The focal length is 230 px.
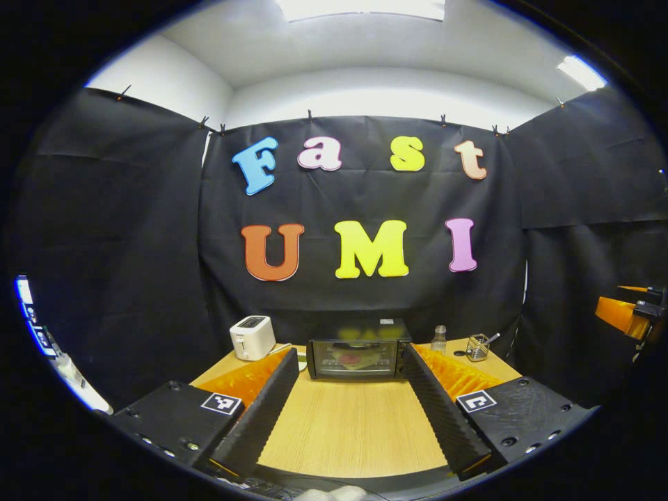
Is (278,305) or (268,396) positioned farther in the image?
(278,305)

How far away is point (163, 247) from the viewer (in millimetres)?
739

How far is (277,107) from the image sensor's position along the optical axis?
1.05 m

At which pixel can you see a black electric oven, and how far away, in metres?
(355, 358), 0.604 metres

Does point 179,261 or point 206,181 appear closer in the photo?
point 179,261

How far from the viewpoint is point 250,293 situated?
984 millimetres

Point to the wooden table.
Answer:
(355, 435)

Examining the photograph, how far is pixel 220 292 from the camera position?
38.99 inches

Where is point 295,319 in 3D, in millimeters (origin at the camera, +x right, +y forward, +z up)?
(-182, 968, -355)

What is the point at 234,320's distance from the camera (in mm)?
991

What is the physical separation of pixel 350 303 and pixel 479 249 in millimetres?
702

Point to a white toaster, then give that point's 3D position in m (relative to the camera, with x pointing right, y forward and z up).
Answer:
(252,337), at (-0.303, 0.712, -0.355)

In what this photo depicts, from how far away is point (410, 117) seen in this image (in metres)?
1.00

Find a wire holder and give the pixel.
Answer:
(479, 346)

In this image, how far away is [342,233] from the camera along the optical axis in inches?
39.64

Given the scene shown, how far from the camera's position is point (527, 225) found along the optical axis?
0.85m

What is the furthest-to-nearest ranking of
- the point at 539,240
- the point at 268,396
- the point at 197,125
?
1. the point at 197,125
2. the point at 539,240
3. the point at 268,396

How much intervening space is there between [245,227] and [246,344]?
0.60m

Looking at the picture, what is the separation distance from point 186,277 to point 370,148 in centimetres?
112.4

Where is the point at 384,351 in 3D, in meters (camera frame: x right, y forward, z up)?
(0.144, 0.584, -0.341)

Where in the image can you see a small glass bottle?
(439, 339)

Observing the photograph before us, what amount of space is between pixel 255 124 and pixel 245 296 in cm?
108.5
